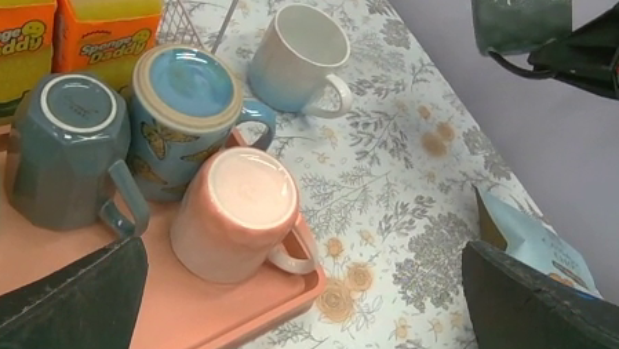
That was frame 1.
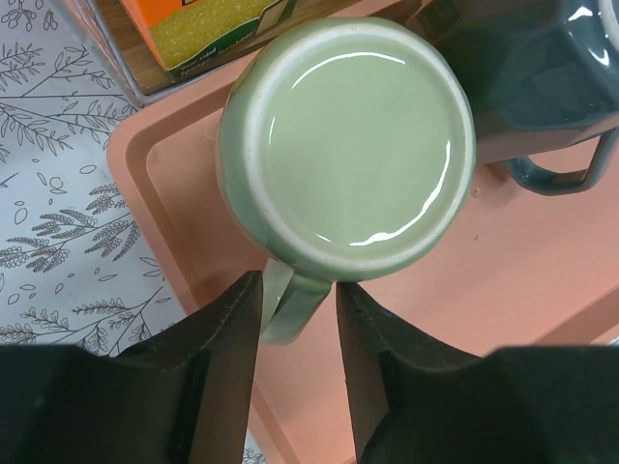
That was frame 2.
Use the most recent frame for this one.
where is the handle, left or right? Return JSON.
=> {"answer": "right"}
